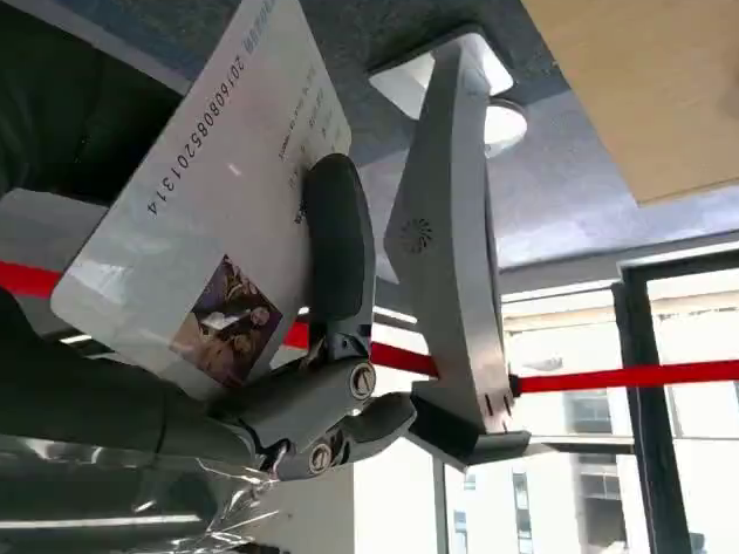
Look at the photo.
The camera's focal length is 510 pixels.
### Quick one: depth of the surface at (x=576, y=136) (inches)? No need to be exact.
75 in.

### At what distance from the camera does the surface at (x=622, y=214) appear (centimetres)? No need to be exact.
276 cm.

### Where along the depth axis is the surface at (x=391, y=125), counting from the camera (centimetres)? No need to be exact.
170 cm.

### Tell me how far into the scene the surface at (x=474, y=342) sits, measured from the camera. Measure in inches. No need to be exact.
48 in.

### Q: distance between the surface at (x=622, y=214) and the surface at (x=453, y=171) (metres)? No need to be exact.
1.83 m.

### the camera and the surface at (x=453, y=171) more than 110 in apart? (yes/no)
No.

